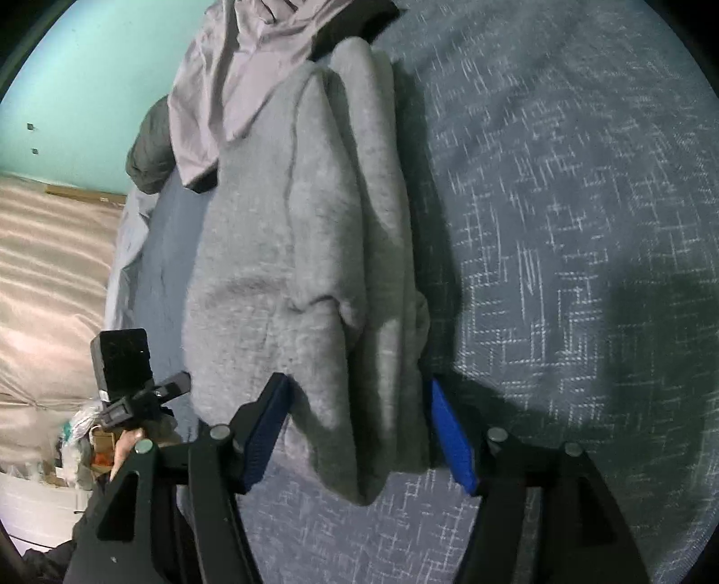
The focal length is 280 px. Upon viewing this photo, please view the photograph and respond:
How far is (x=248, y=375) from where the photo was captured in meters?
0.141

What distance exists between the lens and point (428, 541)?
0.102 m

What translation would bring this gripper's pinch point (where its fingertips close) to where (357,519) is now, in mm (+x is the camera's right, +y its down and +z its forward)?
(-2, 95, 6)

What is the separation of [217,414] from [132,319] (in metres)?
1.155

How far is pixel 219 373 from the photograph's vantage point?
158mm

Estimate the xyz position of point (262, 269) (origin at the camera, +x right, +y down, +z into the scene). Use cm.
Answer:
(-5.6, -2.3, 15.3)

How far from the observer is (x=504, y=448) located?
6.5 cm

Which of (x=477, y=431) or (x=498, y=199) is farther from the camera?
(x=498, y=199)

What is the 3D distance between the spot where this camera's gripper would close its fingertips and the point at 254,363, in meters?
0.059

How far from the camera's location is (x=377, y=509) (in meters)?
0.128

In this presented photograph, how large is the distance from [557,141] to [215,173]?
42.9 centimetres

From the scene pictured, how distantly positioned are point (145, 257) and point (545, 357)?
4.037 ft

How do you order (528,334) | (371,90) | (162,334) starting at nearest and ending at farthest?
(528,334)
(371,90)
(162,334)

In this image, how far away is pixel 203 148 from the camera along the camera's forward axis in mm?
331

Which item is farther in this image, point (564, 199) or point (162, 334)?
point (162, 334)

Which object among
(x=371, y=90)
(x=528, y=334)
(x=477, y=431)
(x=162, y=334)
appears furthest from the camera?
(x=162, y=334)

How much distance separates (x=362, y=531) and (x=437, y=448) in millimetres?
82

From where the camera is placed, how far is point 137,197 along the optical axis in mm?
930

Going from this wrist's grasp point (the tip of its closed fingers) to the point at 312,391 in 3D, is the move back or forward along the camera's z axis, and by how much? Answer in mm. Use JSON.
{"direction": "back", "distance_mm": 27}

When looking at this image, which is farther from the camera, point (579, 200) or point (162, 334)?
point (162, 334)

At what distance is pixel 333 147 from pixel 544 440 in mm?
162

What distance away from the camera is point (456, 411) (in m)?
0.086

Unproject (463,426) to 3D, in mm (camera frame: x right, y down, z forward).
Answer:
(33, 37, 77)

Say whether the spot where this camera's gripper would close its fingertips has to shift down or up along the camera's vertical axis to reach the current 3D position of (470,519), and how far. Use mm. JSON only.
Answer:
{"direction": "down", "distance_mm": 62}

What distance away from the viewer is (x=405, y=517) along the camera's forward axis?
0.378 feet

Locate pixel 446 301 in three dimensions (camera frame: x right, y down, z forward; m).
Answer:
(0.040, -0.003, 0.124)

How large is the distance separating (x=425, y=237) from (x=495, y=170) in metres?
0.051
